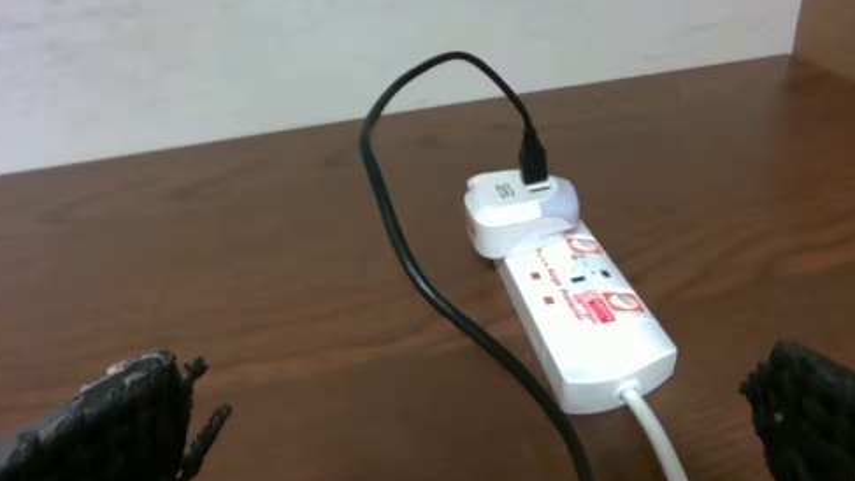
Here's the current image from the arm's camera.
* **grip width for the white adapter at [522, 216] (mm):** 68
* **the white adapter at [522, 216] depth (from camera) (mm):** 341
